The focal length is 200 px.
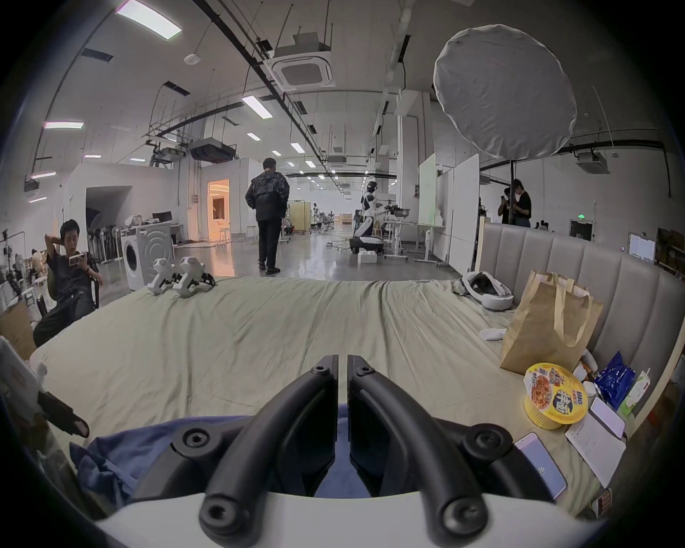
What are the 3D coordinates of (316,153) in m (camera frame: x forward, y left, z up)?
(6.638, 0.969, 4.464)

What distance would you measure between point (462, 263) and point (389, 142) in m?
5.564

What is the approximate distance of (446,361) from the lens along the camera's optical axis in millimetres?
434

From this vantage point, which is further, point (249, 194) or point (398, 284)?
point (249, 194)

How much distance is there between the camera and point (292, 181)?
666.4cm

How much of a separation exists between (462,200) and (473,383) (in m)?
3.066

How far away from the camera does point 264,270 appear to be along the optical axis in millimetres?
3198

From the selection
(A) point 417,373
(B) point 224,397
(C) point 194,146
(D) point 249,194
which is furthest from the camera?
(C) point 194,146

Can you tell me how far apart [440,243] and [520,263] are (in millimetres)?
3306

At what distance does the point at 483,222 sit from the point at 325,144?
25.168ft

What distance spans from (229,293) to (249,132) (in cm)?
757.5

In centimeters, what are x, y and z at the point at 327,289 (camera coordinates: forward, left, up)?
(91.0, 6.8, -6.9)

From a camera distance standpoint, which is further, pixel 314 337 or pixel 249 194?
pixel 249 194

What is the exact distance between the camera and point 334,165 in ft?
22.298

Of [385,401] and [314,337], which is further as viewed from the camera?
[314,337]

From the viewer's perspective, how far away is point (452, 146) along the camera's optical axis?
540.4cm

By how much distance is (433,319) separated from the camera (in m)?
0.647

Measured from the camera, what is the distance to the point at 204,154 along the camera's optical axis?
4.959 metres

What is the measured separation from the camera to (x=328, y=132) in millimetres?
6329

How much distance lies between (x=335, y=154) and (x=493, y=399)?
8179 mm

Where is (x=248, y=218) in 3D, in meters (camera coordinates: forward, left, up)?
(6.475, 3.279, 1.953)

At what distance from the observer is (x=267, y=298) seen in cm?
79.6

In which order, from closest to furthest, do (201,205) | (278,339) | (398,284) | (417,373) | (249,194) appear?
1. (417,373)
2. (278,339)
3. (398,284)
4. (249,194)
5. (201,205)
